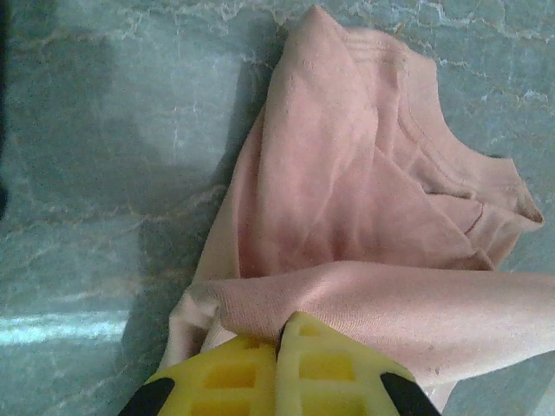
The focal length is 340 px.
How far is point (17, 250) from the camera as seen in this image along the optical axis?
0.393 feet

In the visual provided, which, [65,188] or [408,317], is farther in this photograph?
[408,317]

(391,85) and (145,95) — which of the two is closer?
(145,95)

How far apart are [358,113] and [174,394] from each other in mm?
138

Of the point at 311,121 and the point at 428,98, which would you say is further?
the point at 428,98

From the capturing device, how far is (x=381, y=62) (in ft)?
0.543

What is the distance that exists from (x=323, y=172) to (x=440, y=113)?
94mm

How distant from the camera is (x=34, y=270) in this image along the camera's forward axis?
0.125 meters

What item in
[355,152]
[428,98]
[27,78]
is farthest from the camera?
[428,98]

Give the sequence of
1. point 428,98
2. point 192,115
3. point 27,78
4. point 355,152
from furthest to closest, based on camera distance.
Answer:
point 428,98 > point 355,152 > point 192,115 > point 27,78

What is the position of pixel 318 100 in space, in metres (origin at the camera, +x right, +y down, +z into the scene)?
(0.019, -0.046, 0.145)

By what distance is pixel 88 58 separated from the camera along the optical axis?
11.1 centimetres

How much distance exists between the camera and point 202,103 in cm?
13.4

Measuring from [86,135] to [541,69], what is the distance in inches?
11.73

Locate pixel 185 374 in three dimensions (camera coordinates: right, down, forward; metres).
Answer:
(-0.017, 0.032, 0.065)

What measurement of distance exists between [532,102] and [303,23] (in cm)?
21.7

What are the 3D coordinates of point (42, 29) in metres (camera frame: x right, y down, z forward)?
(-0.070, -0.055, 0.103)

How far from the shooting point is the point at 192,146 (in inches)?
5.45

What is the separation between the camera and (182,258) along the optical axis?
0.504 feet

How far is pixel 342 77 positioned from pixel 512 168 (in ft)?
0.629

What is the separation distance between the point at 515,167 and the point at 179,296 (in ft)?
0.906

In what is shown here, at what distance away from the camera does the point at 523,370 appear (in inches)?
18.79

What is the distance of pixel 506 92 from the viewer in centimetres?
23.2
